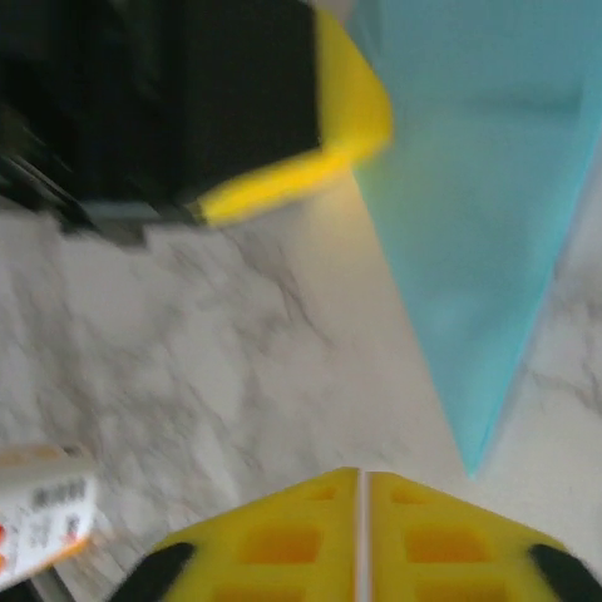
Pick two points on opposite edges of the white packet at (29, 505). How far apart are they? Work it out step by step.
Physical size ~ 6.5 cm
Endpoints: (29, 445), (29, 577)
Size in pixels = 577 - 445 = 132 px
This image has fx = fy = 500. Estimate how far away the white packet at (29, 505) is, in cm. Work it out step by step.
Depth = focal length * physical size / size in pixels = 500 * 6.5 / 132 = 24.6 cm
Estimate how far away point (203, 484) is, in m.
0.215
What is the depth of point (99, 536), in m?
0.269
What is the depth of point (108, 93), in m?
0.112
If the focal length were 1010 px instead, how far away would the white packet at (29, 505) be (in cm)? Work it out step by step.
Depth = focal length * physical size / size in pixels = 1010 * 6.5 / 132 = 49.7 cm
